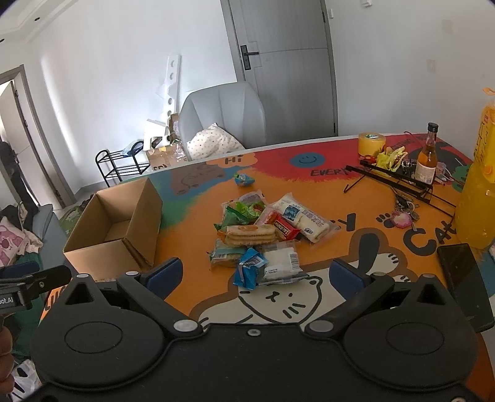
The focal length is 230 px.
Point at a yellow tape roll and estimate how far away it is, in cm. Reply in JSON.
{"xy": [372, 143], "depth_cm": 54.0}
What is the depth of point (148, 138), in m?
1.865
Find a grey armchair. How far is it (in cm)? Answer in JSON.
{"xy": [234, 106], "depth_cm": 116.8}
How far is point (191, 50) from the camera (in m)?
1.658
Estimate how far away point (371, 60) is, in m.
1.039
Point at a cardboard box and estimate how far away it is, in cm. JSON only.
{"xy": [93, 249], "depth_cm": 30.8}
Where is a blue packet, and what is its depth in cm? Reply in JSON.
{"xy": [251, 261], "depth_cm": 32.4}
